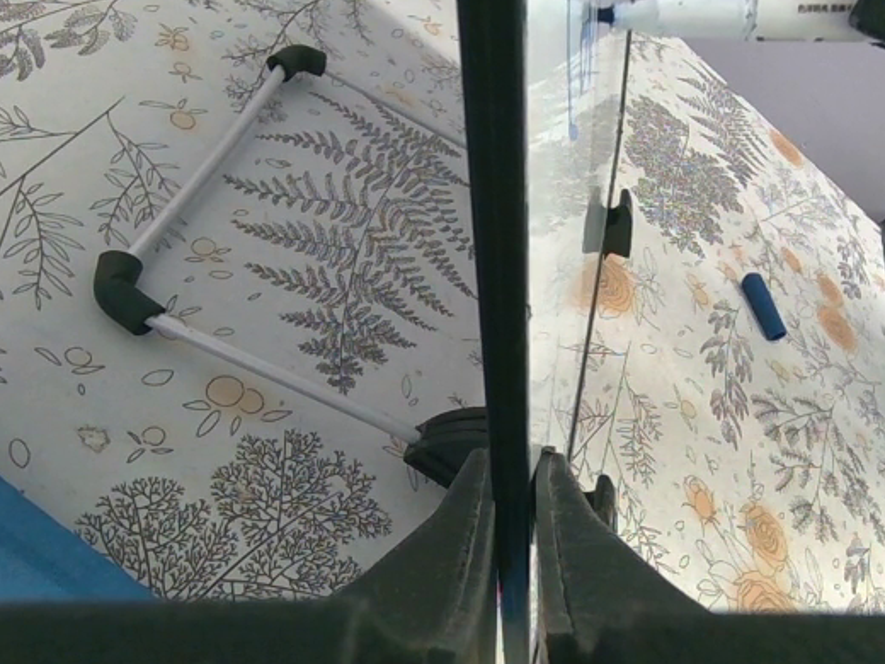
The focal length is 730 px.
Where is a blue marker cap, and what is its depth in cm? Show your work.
Location: (754, 290)
Edge pixels: (747, 275), (779, 339)
Span in the image = sqrt((779 - 747)^2 + (339 - 275)^2) = 72 px
Actual span: about 4.5 cm
Distance from the camera = focal length * actual span / span in the image = 730 * 4.5 / 72 = 45.6 cm
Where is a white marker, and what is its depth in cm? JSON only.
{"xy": [770, 12], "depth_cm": 15.7}
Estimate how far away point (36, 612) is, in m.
0.033
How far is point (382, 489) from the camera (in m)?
0.227
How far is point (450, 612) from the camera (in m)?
0.071
